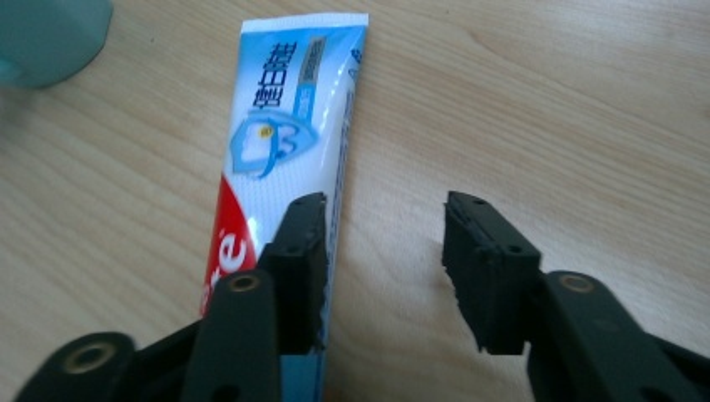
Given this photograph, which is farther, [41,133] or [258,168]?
[41,133]

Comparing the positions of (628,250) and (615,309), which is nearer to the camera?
(615,309)

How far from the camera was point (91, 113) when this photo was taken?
177 mm

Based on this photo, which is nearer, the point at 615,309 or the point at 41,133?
the point at 615,309

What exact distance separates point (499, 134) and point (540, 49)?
0.148 ft

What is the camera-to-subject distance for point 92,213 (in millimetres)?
158

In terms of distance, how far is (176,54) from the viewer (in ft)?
0.597

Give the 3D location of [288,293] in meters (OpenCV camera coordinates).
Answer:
(-0.013, 0.019, 0.074)

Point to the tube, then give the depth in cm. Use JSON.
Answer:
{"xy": [285, 151], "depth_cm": 12.5}

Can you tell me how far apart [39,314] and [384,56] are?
0.591 ft

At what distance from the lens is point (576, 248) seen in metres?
0.125

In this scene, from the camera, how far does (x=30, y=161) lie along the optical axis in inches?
6.79

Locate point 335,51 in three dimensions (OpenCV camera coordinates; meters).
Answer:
(-0.007, -0.060, 0.145)

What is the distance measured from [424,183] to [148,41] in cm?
16.2

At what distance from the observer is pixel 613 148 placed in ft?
0.443

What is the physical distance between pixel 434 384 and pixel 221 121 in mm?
137

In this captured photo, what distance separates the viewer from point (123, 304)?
0.142 meters

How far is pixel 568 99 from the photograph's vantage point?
144 millimetres
